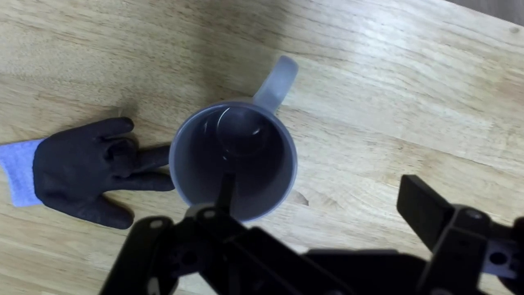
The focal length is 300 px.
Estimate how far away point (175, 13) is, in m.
0.291
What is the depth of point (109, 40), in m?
0.298
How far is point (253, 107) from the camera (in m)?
0.186
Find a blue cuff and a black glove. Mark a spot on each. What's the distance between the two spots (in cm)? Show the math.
Blue cuff: at (23, 172), depth ≈ 32.7 cm
Black glove: at (76, 167), depth ≈ 31.4 cm
Gap in the image plane ≈ 6.6 cm
Depth gap = 32.7 - 31.4 = 1.3 cm
Distance = sqrt(gap in the image plane^2 + depth gap^2) = sqrt(6.6^2 + 1.3^2) = 6.7 cm
